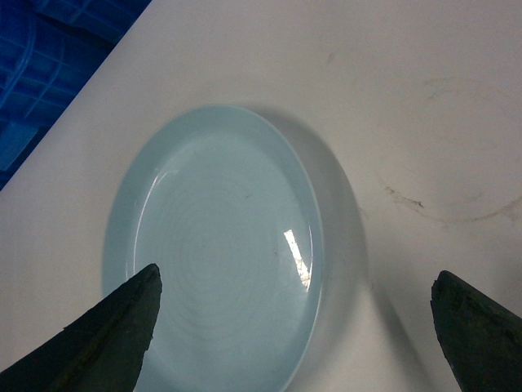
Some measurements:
I need to move sideways to line up with the blue tray at (215, 246), and the move is 0.043 metres left.
Projected onto the approach axis, the distance from the fingertips to the blue tray at (215, 246) comes to 0.087 metres.
